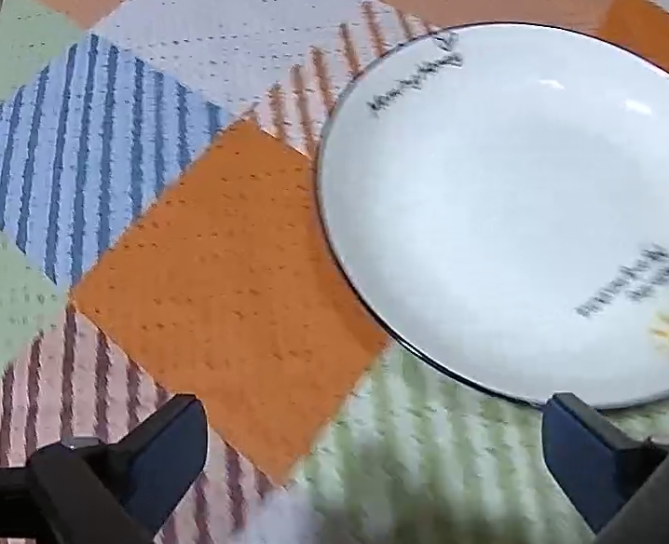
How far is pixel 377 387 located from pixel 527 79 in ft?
0.557

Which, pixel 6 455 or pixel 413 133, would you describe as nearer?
pixel 6 455

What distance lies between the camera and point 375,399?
25.9cm

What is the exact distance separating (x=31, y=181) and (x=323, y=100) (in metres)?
0.149

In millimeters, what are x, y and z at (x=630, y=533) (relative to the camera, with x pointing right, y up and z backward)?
(35, -31, -73)

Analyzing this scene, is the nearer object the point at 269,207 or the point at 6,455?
the point at 6,455

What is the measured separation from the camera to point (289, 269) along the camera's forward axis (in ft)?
0.946

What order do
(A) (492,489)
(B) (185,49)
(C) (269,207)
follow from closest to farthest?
(A) (492,489)
(C) (269,207)
(B) (185,49)

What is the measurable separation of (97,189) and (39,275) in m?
0.050

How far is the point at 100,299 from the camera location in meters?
0.280

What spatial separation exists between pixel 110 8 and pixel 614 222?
11.96 inches

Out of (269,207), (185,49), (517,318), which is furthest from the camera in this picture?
(185,49)

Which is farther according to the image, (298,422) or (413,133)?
(413,133)

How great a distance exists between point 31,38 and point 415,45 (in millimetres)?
225

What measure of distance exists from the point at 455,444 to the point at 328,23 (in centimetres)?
23.8

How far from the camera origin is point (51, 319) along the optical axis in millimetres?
274

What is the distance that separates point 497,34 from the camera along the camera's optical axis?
0.322 meters

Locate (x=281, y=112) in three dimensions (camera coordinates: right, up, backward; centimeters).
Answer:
(-2.6, 7.8, -33.5)

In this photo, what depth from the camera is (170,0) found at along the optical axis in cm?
38.2

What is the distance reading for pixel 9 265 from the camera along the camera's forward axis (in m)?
0.288

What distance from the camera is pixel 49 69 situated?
0.354m

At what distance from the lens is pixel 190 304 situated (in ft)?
0.917

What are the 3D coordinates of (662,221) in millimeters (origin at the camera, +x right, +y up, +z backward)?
(148, 22, -292)
